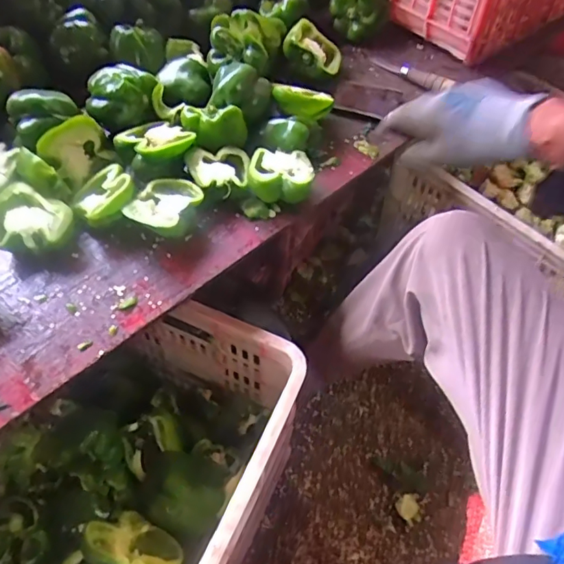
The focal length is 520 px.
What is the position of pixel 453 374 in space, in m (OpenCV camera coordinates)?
(0.178, 0.097, 0.541)

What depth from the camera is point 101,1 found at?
2.686ft

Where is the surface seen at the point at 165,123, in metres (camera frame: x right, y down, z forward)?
(-0.160, -0.217, 0.713)

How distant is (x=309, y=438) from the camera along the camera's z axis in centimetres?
84.3

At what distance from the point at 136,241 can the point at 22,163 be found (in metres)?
0.171

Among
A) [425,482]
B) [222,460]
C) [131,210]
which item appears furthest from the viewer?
[425,482]

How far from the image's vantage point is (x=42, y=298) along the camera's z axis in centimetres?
58.4

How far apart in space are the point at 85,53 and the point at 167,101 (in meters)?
0.152

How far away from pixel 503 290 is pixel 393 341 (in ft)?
0.531

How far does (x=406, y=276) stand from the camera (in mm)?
596

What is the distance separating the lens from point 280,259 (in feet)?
3.245

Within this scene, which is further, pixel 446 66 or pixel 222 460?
pixel 446 66

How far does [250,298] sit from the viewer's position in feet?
3.281

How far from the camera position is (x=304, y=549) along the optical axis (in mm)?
746

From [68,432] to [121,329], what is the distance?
0.241 m

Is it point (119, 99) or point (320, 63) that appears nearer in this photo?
point (119, 99)

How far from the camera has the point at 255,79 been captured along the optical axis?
734mm

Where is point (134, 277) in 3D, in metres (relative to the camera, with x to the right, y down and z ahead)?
(-0.172, -0.005, 0.603)

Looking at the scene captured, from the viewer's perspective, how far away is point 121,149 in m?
0.683

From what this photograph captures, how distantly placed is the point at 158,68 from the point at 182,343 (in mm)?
439

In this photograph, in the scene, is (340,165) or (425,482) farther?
(425,482)

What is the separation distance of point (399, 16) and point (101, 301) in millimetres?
709

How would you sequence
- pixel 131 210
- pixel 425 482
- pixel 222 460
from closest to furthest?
pixel 131 210 < pixel 222 460 < pixel 425 482
